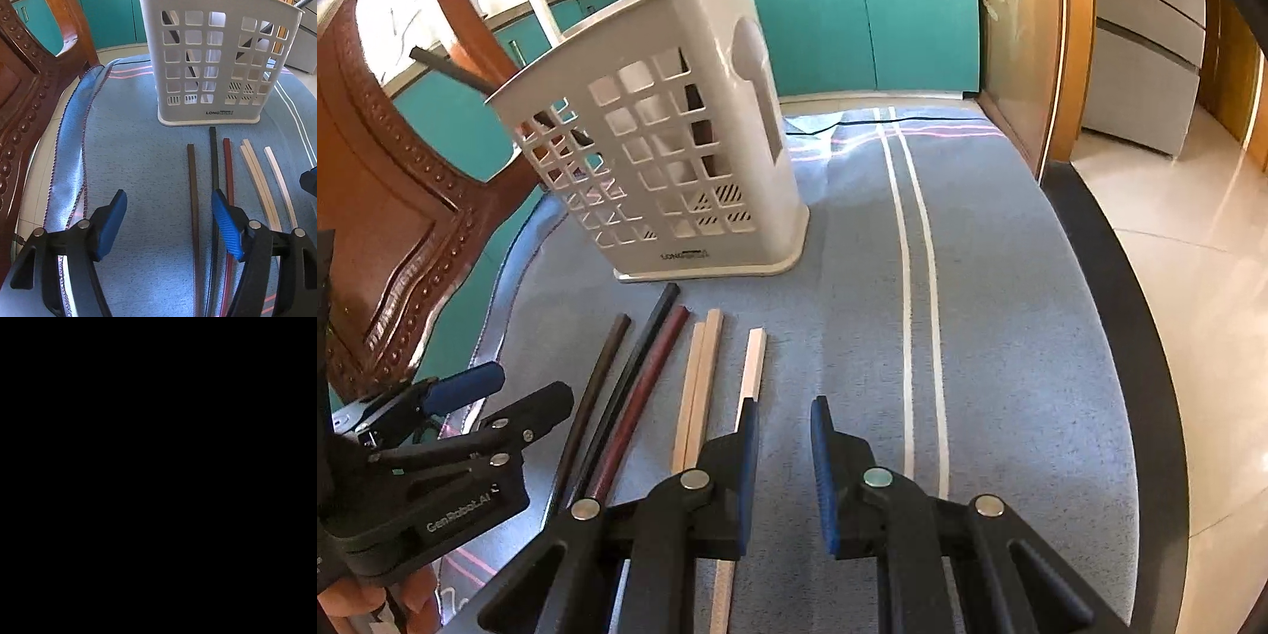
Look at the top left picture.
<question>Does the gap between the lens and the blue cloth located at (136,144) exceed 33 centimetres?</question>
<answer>no</answer>
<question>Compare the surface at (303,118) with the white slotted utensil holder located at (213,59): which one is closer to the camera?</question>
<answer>It looks like the white slotted utensil holder located at (213,59) is nearer.</answer>
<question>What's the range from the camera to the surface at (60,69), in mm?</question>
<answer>Estimated at 148 millimetres.</answer>
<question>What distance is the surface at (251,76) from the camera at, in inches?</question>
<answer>Roughly 5.2 inches from the viewpoint.</answer>
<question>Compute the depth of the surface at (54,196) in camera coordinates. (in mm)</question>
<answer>About 157 millimetres.</answer>
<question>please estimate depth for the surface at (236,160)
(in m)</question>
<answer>About 0.168 metres.</answer>
